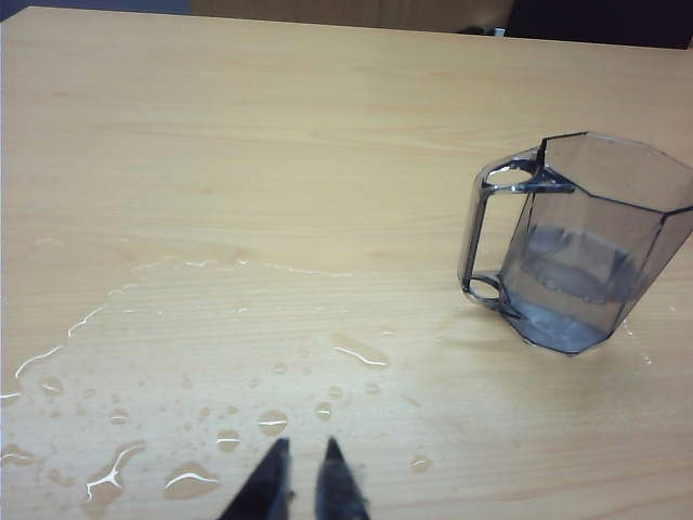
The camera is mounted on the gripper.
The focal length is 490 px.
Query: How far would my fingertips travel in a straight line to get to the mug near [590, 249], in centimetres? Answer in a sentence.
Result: The separation between the fingertips and the mug near [590, 249] measures 19.6 centimeters.
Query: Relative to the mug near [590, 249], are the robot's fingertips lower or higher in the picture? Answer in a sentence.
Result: In the picture, the robot's fingertips appear lower than the mug near [590, 249].
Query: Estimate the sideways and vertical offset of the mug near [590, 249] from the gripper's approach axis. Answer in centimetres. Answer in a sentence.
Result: It's 12.2 centimeters right and 3.2 centimeters down in the gripper's frame.
